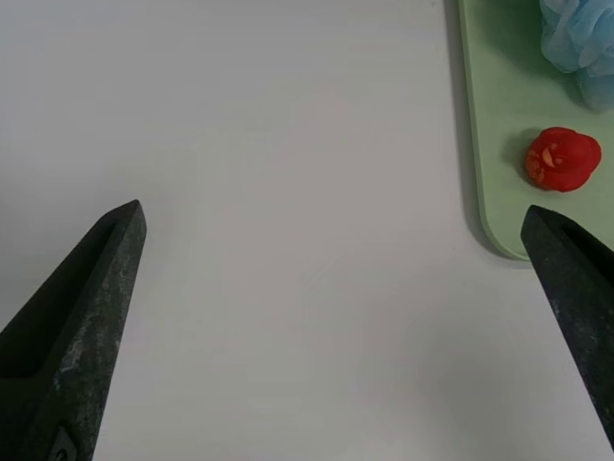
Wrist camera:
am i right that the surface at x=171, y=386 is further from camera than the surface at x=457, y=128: No.
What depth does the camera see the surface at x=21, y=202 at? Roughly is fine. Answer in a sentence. From the viewpoint of this photo, the surface at x=21, y=202 is 30 centimeters away.
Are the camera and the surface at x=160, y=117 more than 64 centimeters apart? No.
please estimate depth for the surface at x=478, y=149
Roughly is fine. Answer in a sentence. The estimated depth of the surface at x=478, y=149 from the camera is 36 centimeters.
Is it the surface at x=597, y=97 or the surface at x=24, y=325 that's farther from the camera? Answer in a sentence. Of the surface at x=597, y=97 and the surface at x=24, y=325, the more distant from the viewpoint is the surface at x=597, y=97.
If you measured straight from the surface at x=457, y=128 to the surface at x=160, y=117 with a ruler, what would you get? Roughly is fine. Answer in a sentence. Going straight from the surface at x=457, y=128 to the surface at x=160, y=117 covers 21 centimeters.
